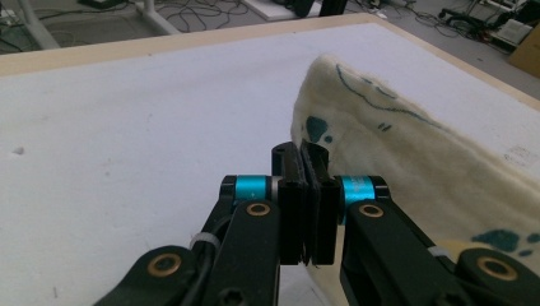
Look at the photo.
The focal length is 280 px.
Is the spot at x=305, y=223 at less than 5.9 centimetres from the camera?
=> Nope.
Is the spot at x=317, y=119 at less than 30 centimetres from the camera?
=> Yep.
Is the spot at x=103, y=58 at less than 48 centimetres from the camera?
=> Yep.
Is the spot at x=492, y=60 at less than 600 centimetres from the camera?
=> Yep.
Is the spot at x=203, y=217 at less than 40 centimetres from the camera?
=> Yep.
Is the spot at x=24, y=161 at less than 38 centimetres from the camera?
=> Yep.
